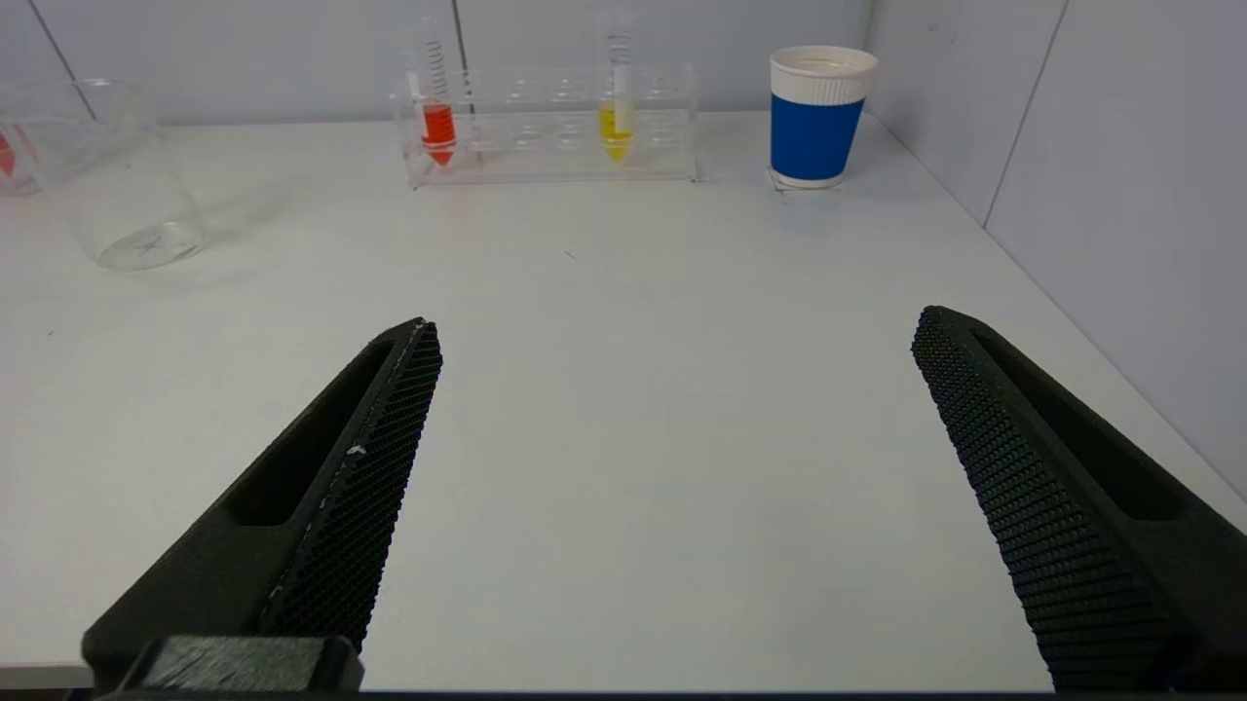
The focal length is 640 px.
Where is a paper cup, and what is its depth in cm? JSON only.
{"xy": [820, 74], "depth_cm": 44.3}
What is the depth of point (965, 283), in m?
0.395
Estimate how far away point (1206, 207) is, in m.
0.273
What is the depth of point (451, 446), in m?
0.296
